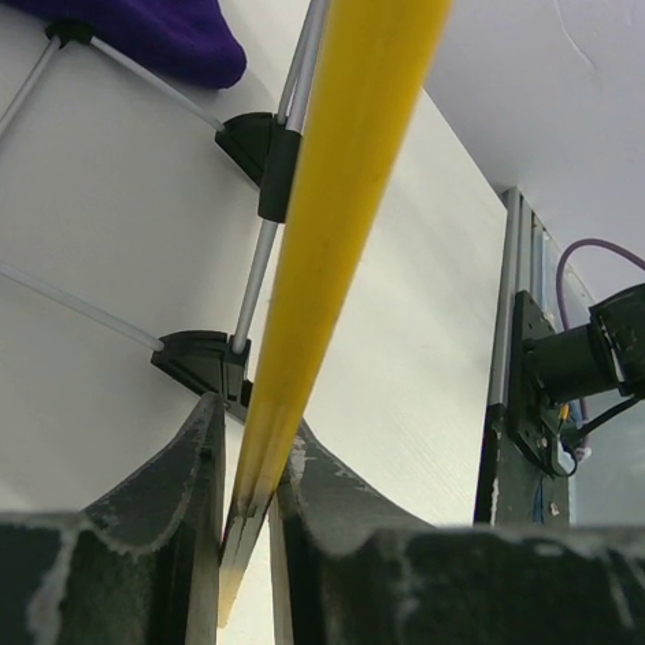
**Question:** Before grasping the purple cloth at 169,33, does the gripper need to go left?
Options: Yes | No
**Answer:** Yes

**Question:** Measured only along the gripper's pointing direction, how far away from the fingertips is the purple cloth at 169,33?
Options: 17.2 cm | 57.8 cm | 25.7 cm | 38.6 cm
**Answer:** 25.7 cm

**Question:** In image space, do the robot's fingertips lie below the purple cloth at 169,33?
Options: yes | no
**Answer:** yes

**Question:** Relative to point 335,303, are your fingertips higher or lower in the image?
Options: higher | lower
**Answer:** lower

